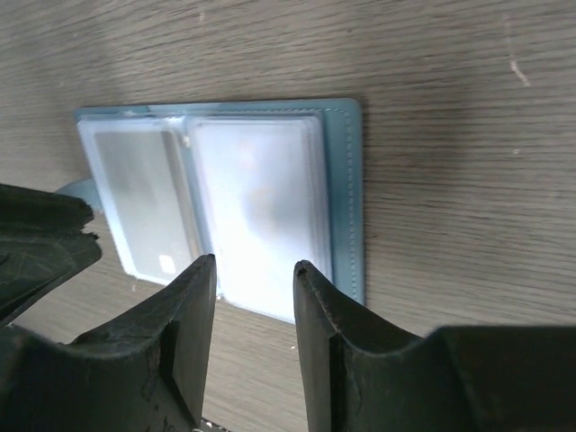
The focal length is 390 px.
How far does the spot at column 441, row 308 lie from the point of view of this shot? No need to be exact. 154 mm
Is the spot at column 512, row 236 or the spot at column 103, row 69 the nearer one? The spot at column 512, row 236
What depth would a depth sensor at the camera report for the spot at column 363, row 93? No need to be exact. 132 mm
